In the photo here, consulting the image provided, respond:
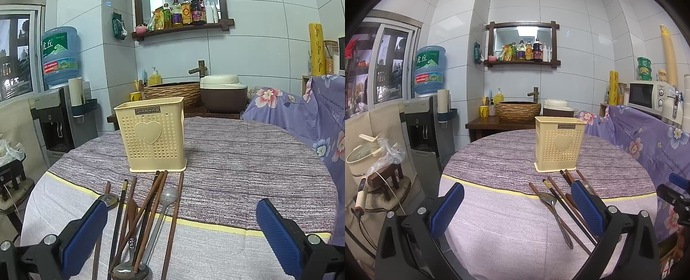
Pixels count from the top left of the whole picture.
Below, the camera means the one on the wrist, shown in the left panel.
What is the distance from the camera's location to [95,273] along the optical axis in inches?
6.96

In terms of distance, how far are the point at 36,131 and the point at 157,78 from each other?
98.0cm

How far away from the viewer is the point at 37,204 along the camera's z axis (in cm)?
31.7

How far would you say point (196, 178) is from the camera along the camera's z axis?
14.58 inches

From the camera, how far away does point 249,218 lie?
244mm

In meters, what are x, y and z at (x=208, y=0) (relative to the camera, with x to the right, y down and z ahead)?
(0.237, -0.980, 1.001)

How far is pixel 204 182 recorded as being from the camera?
0.35m

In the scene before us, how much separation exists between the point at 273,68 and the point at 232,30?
0.40 m

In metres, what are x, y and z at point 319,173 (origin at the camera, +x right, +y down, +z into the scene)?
(0.321, 0.070, 0.303)

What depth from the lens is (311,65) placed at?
2.774 ft

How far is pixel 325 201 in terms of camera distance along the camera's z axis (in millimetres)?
228

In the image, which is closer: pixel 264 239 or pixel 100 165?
pixel 264 239

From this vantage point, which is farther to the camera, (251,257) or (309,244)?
(251,257)

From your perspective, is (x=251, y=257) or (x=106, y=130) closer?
(x=251, y=257)

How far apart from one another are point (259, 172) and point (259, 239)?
18.1 cm

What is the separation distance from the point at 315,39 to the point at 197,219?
121.7 centimetres

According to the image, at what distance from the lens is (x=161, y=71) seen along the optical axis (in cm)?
137.3
